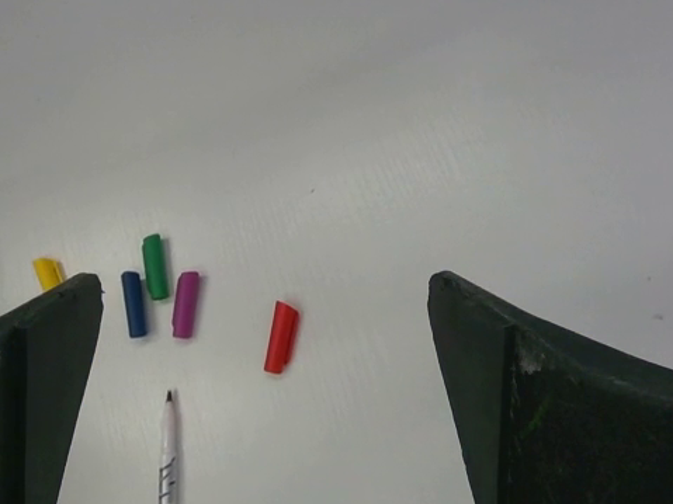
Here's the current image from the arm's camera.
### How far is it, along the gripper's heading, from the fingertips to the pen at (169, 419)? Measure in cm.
Approximately 3.6 cm.

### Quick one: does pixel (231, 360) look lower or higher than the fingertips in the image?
Lower.

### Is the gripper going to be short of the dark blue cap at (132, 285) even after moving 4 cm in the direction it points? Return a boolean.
True

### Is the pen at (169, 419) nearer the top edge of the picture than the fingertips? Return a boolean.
False.

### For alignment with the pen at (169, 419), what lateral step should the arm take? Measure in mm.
Left 58 mm.

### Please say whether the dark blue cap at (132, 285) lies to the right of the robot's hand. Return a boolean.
False

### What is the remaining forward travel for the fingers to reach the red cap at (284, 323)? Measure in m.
Approximately 0.077 m.

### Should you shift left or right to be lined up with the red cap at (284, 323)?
Right.

